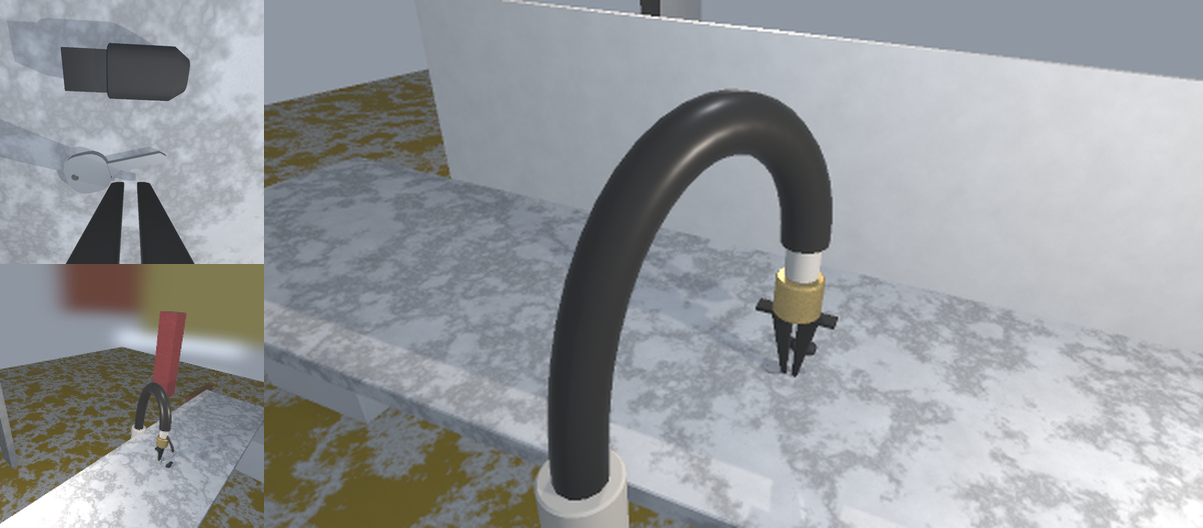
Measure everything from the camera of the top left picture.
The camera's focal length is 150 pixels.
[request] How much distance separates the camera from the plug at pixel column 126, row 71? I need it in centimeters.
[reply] 5.2 centimeters
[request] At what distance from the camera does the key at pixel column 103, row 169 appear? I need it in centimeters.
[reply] 8.0 centimeters
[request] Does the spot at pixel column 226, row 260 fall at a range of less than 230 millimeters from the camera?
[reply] yes
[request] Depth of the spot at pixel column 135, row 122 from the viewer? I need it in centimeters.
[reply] 7.6 centimeters
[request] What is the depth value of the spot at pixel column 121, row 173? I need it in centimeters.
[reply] 8.6 centimeters
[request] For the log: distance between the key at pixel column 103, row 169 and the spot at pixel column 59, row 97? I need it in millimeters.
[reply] 42 millimeters
